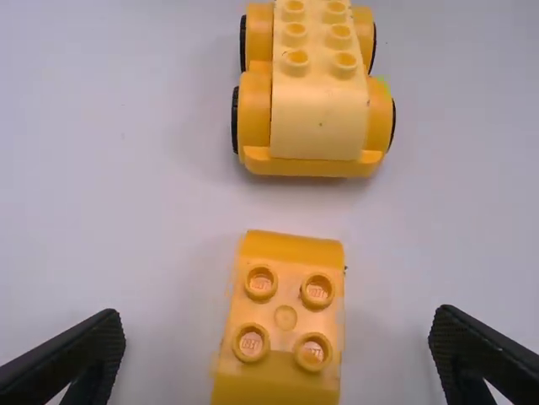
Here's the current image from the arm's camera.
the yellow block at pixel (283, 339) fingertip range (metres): 0.009
